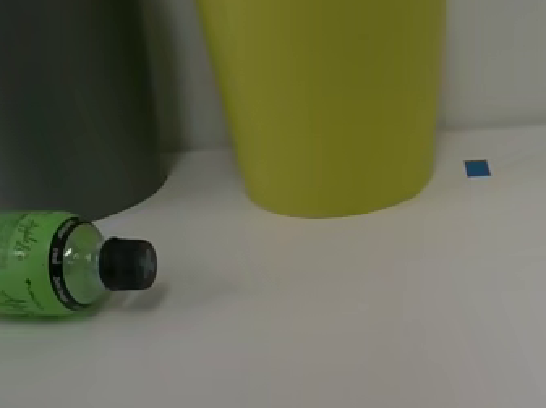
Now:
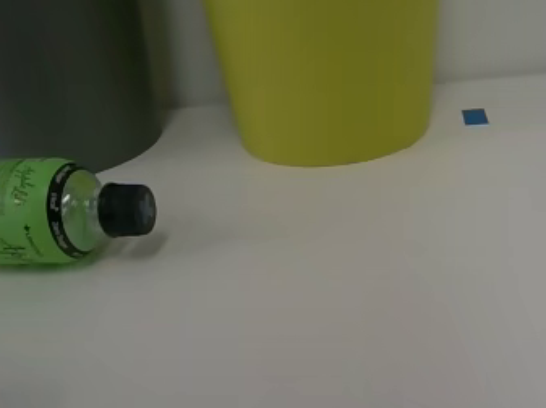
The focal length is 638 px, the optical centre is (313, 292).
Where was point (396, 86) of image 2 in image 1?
[398, 140]
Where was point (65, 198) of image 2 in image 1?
[67, 252]
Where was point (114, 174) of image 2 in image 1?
[116, 224]
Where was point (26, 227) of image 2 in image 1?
[28, 281]
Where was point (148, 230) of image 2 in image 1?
[148, 284]
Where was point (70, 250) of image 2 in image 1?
[71, 303]
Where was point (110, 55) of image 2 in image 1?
[118, 105]
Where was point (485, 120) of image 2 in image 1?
[487, 172]
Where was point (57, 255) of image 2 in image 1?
[58, 308]
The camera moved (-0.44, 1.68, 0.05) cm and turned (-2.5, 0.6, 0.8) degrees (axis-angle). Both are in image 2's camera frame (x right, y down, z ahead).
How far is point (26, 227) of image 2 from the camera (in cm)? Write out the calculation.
Same point in image 1: (28, 281)
Lens distortion: small
With the camera's turn undone = (28, 281) rotated by (2.5, -0.6, -0.8) degrees = (19, 257)
Disparity in y = 257 - 227 = 30 px
Pixels from centre = 257 - 292 = -35 px
Depth = (focal length * move down - pixels from centre * move ahead) / disparity = (638 * 1.68 - (-35) * 0.05) / 30 = (1071.84 - (-1.75)) / 30 = 1073.59 / 30 = 35.8 cm
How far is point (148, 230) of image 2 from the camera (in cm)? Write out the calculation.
Same point in image 1: (148, 284)
Lens distortion: small
With the camera's turn undone = (148, 284) rotated by (2.5, -0.6, -0.8) degrees = (140, 258)
Disparity in y = 258 - 230 = 28 px
Pixels from centre = 258 - 292 = -34 px
Depth = (focal length * move down - pixels from centre * move ahead) / disparity = (638 * 1.68 - (-34) * 0.05) / 28 = (1071.84 - (-1.7)) / 28 = 1073.54 / 28 = 38.3 cm
